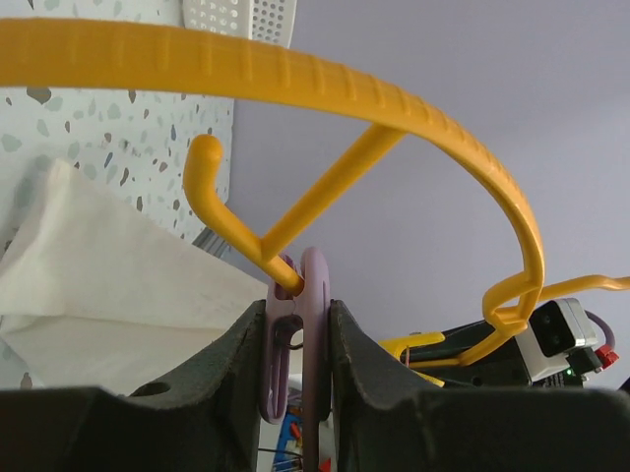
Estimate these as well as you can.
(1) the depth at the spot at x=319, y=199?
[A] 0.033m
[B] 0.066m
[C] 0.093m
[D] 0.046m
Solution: C
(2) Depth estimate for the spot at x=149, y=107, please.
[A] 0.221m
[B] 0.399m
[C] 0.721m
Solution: B
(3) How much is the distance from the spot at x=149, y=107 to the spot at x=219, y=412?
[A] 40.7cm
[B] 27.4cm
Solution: A
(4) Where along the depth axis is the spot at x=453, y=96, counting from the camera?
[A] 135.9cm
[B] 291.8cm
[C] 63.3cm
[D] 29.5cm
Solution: C
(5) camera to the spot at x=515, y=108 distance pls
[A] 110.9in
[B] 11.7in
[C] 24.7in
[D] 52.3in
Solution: C
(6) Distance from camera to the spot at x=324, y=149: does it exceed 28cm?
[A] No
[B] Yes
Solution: B
